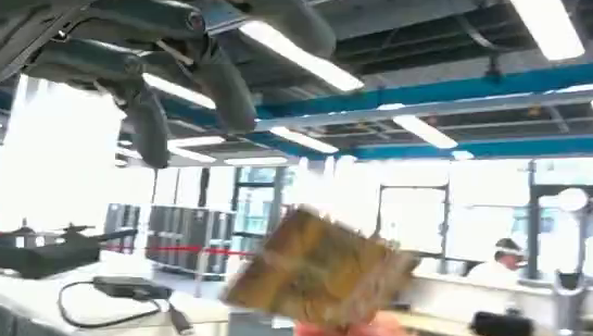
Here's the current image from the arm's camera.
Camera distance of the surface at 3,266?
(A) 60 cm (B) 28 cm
(A) 60 cm
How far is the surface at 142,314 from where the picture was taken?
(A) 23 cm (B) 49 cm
(B) 49 cm
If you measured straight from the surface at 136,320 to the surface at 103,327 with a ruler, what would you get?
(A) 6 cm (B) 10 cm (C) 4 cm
(C) 4 cm
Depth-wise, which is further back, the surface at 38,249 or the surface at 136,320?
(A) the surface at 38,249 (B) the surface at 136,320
(A) the surface at 38,249
